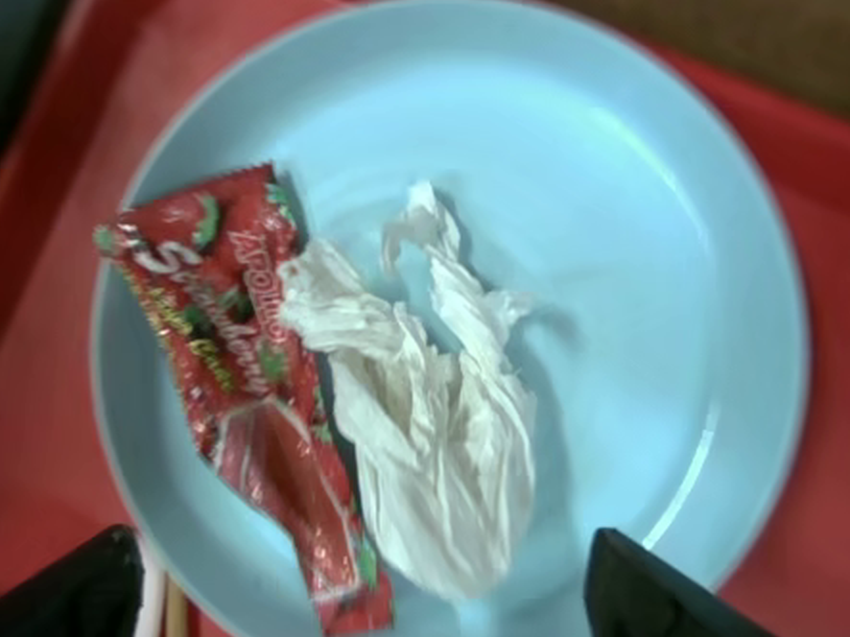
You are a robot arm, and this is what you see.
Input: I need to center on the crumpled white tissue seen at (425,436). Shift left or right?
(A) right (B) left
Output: (A) right
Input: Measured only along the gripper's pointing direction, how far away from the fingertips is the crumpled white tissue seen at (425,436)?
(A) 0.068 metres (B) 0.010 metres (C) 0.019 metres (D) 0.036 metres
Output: (A) 0.068 metres
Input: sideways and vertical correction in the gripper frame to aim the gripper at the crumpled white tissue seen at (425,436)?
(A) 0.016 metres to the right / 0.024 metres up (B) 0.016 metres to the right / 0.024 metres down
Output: (B) 0.016 metres to the right / 0.024 metres down
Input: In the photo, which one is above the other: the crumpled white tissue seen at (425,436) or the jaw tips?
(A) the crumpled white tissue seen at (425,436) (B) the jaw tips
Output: (A) the crumpled white tissue seen at (425,436)
